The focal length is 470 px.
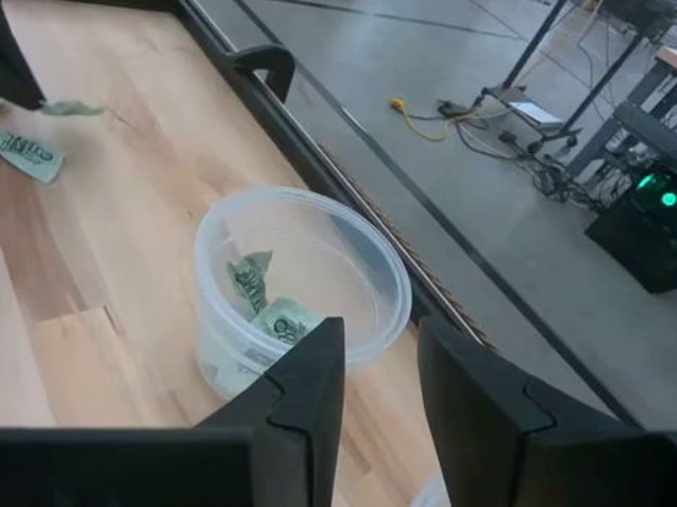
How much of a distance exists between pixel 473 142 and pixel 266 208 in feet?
8.809

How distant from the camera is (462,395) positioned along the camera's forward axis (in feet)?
0.249

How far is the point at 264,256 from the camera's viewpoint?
0.261 m

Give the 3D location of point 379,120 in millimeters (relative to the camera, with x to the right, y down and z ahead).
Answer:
(217, -702, 2478)

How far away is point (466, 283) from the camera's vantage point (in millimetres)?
1808

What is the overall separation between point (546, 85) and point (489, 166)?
106.0 cm

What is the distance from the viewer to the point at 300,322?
25.9 centimetres

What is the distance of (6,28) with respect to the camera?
0.903ft

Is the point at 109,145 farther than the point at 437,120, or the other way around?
the point at 437,120

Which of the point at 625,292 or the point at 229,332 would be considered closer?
the point at 229,332

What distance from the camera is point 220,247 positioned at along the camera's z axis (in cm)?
22.2

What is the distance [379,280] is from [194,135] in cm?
23.4

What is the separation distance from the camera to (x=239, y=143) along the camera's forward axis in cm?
40.9

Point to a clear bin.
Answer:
(294,292)

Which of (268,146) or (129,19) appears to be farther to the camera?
(129,19)

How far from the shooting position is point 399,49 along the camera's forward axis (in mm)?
3297

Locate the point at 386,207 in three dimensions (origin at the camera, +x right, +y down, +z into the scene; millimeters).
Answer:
(203, -194, 1971)

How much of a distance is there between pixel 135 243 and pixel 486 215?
6.864 ft
